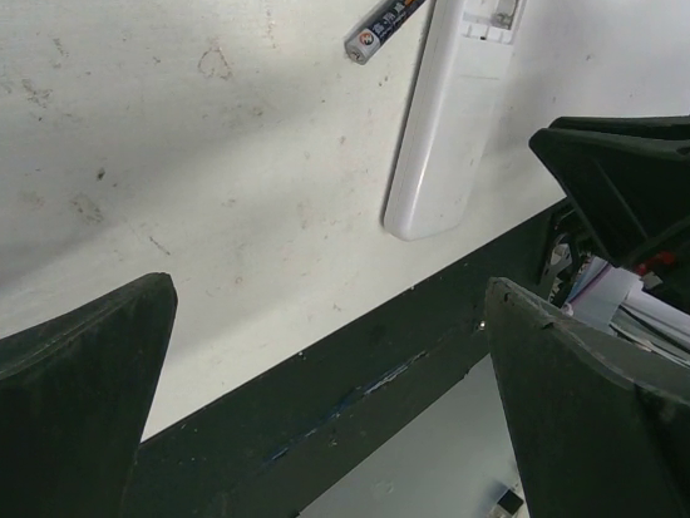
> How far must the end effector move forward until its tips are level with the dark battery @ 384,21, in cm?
Approx. 11.0 cm
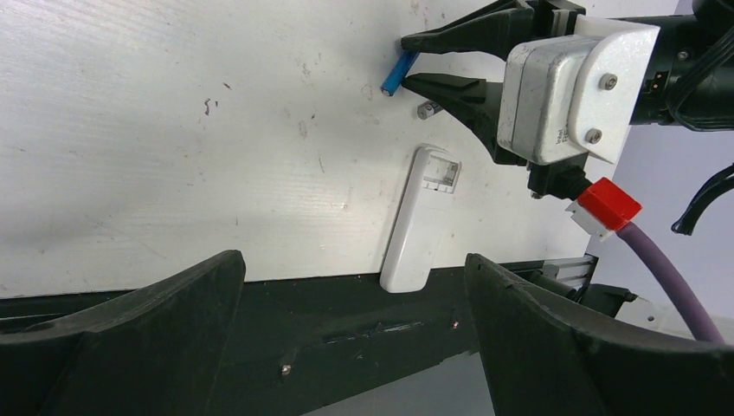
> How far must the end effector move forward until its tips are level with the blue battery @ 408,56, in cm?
Approx. 18.7 cm
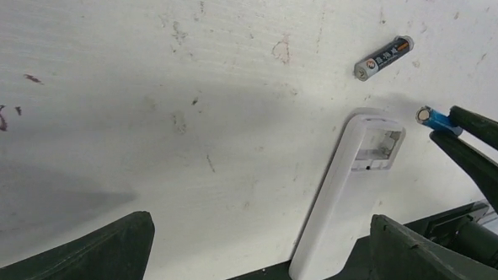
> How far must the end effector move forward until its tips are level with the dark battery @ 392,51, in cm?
Approx. 11.1 cm
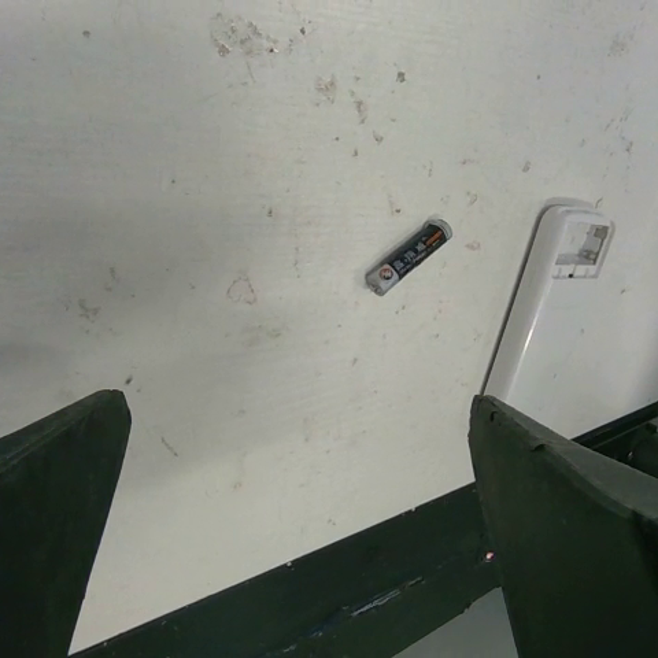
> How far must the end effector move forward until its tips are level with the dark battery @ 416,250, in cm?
Approx. 9.9 cm
